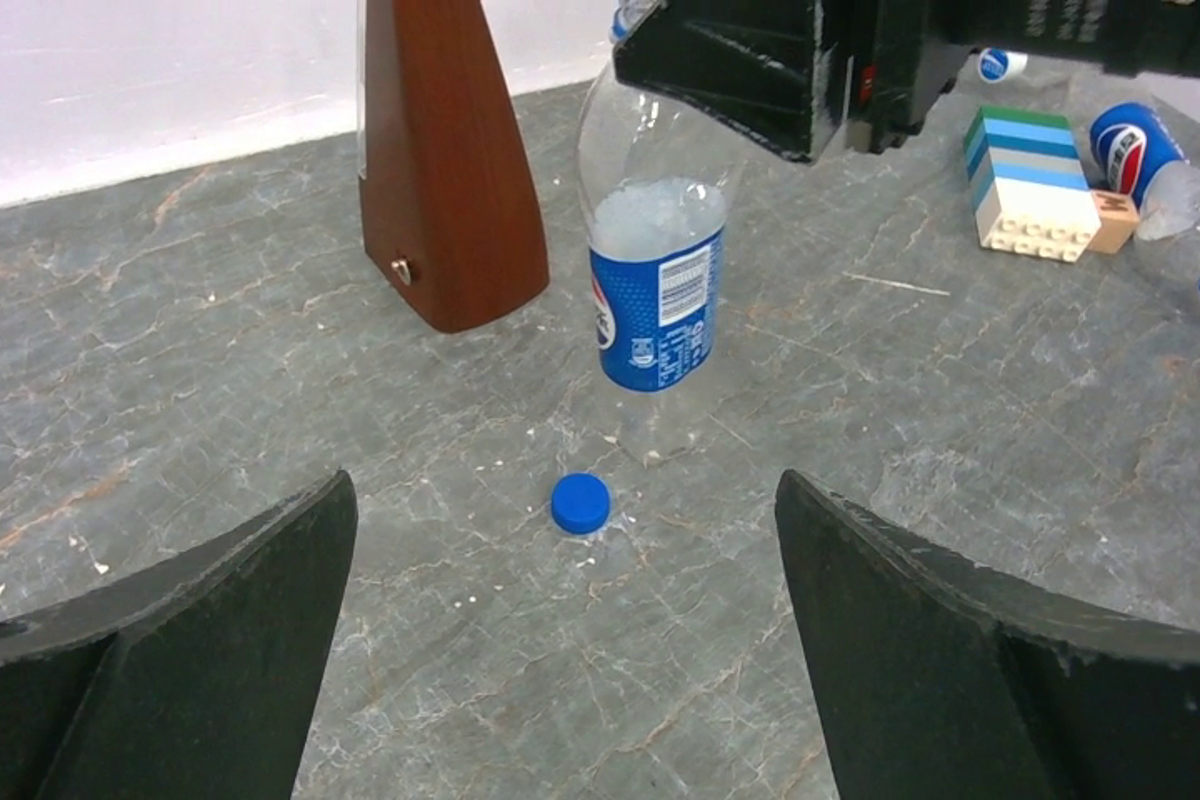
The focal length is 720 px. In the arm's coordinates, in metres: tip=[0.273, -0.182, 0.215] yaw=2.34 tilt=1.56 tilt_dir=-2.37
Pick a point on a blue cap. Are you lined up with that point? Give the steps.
Blue cap: pixel (582, 492)
Going straight down, the gripper lands at: (564, 745)
Gap right in the picture ~ 0.009 m
Gap up in the picture ~ 0.117 m
Picture right, in the arm's axes = (cos(yaw), sin(yaw)) = (cos(2.34), sin(2.34)) = (-0.696, 0.718)
Picture up, in the arm's axes = (-sin(yaw), cos(yaw)) = (-0.718, -0.696)
Move = gap right * picture right + gap up * picture up = 0.009 * (-0.696, 0.718) + 0.117 * (-0.718, -0.696) = (-0.090, -0.075) m
Goal = tip + move = (0.273, -0.182) + (-0.090, -0.075) = (0.183, -0.257) m
Distance to move = sqrt((-0.090)**2 + (-0.075)**2) = 0.117 m
Lined up (within 0.02 m)? 0.117 >= 0.02, so no
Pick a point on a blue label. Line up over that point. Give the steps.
Blue label: pixel (655, 295)
Going straight down, the gripper lands at: (564, 745)
Gap right in the picture ~ 0.036 m
Gap up in the picture ~ 0.136 m
Picture right, in the arm's axes = (cos(yaw), sin(yaw)) = (cos(2.34), sin(2.34)) = (-0.696, 0.718)
Picture up, in the arm's axes = (-sin(yaw), cos(yaw)) = (-0.718, -0.696)
Move = gap right * picture right + gap up * picture up = 0.036 * (-0.696, 0.718) + 0.136 * (-0.718, -0.696) = (-0.123, -0.069) m
Goal = tip + move = (0.273, -0.182) + (-0.123, -0.069) = (0.150, -0.251) m
Distance to move = sqrt((-0.123)**2 + (-0.069)**2) = 0.141 m
Lined up to begin with (within 0.02 m)? 0.141 >= 0.02, so no
